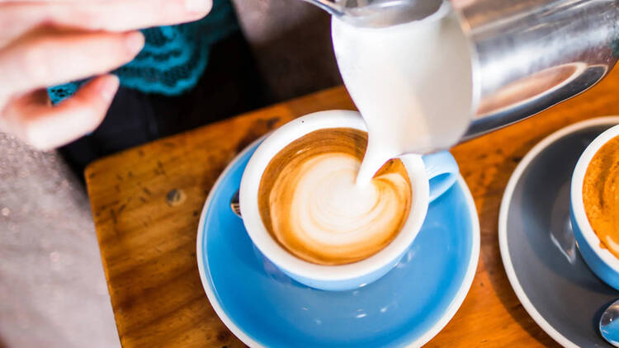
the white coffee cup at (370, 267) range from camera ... 0.285 m
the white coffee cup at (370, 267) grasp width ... 0.089 m
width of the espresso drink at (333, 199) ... 0.080 m
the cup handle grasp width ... 0.016 m
